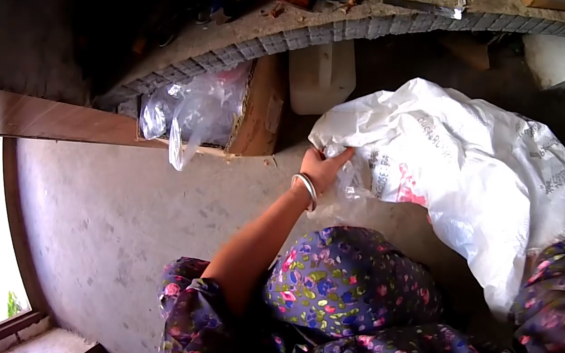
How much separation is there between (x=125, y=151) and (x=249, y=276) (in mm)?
682

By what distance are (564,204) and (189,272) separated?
0.544 metres

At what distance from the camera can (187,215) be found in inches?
30.83

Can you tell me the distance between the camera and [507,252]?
23.5 cm

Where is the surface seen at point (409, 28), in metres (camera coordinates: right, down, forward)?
(0.126, -0.156, 0.240)

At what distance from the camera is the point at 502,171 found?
0.853 feet

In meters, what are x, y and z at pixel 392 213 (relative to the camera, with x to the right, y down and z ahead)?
(0.270, 0.094, 0.651)

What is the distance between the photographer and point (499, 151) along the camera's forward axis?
0.276 metres

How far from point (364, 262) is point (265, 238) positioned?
0.158 metres

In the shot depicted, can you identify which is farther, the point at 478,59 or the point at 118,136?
the point at 478,59

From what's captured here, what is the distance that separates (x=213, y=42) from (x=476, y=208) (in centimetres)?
37.2

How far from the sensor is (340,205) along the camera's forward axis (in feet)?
1.539

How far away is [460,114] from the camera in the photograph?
1.013 ft

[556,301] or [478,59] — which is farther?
[478,59]

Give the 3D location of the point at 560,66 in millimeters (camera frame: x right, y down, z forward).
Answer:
(713, -296, 410)

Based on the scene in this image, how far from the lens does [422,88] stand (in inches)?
14.44

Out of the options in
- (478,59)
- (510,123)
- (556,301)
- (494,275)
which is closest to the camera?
(556,301)

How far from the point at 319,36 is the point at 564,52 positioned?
70.4 cm

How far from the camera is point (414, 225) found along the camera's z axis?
63.2 cm

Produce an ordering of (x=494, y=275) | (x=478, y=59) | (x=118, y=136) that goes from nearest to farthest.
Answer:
(x=494, y=275)
(x=118, y=136)
(x=478, y=59)

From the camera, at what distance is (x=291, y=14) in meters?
0.233

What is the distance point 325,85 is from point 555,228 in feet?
1.356

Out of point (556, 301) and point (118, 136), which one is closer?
point (556, 301)
